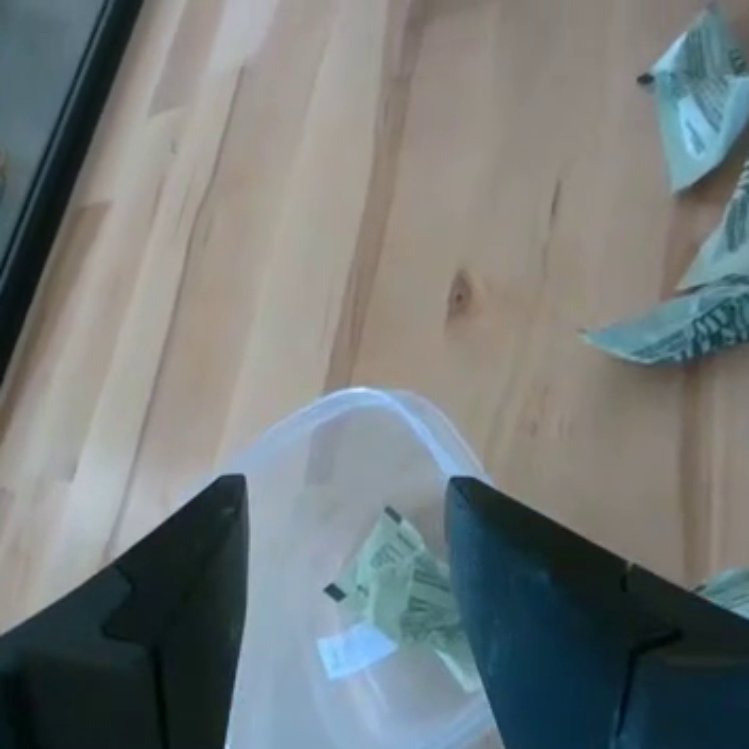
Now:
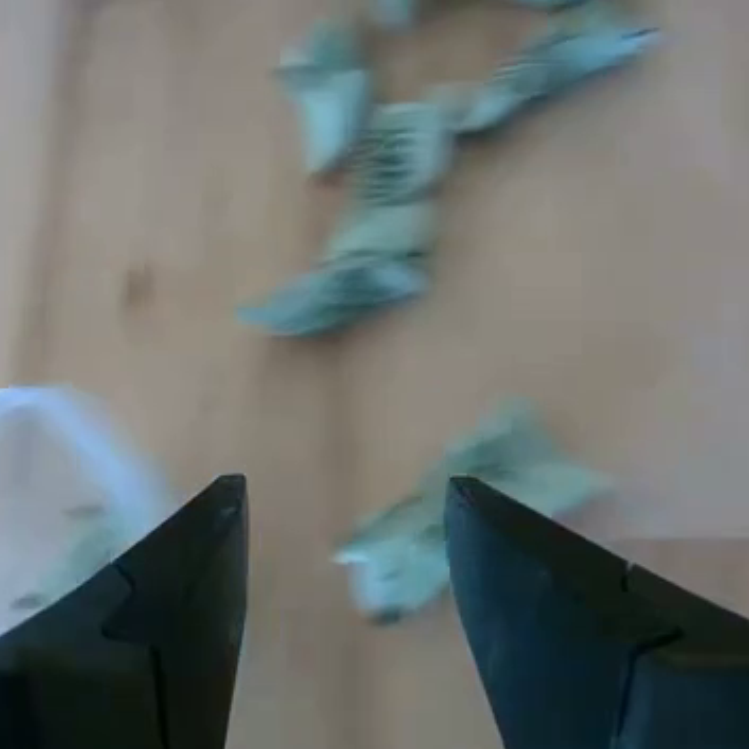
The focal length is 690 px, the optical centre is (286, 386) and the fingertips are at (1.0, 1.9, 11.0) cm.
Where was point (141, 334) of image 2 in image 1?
[467, 348]
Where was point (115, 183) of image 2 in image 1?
[446, 195]
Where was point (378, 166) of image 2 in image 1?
out of view
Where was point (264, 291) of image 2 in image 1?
[612, 314]
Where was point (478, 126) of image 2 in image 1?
out of view
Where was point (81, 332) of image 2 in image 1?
[405, 341]
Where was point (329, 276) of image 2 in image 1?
[698, 304]
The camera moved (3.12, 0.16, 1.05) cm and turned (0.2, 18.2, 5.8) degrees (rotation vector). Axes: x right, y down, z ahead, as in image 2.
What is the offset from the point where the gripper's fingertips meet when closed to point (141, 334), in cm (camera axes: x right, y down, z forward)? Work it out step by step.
In image 1: (467, 348)
Lens distortion: small
Without the rotation = (467, 348) rotated by (-0.2, -18.2, -5.8) degrees = (240, 345)
Disparity in x = 240 - 141 = 99 px
Pixels from centre = 240 - 286 = -46 px
Depth = (focal length × move right - pixels from centre × move ahead) / disparity = (690 × 3.12 - (-46) × 1.05) / 99 = (2152.8 - (-48.3)) / 99 = 2201.1 / 99 = 22.2 cm
Right of the camera = (x - centre x) × depth / focal length = (141 - 286) × 22.2 / 690 = -4.7 cm
Down from the camera = (y - centre y) × depth / focal length = (334 - 386) × 22.2 / 690 = -1.7 cm
Offset = (right, down, depth) - fingertips = (-4.7, -1.7, 22.2) - (1.0, 1.9, 11.0) = (-5.7, -3.6, 11.2) cm
Between the fingers? no
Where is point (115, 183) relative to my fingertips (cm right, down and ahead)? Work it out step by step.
In image 1: (446, 195)
Lens distortion: small
Without the rotation = (446, 195) rotated by (-0.2, -18.2, -5.8) degrees = (205, 197)
Disparity in x = 205 - 115 = 90 px
Pixels from centre = 205 - 286 = -81 px
Depth = (focal length × move right - pixels from centre × move ahead) / disparity = (690 × 3.12 - (-81) × 1.05) / 90 = (2152.8 - (-85.05)) / 90 = 2237.85 / 90 = 24.9 cm
Right of the camera = (x - centre x) × depth / focal length = (115 - 286) × 24.9 / 690 = -6.2 cm
Down from the camera = (y - centre y) × depth / focal length = (183 - 386) × 24.9 / 690 = -7.3 cm
Offset = (right, down, depth) - fingertips = (-6.2, -7.3, 24.9) - (1.0, 1.9, 11.0) = (-7.2, -9.2, 13.9) cm
Between the fingers? no
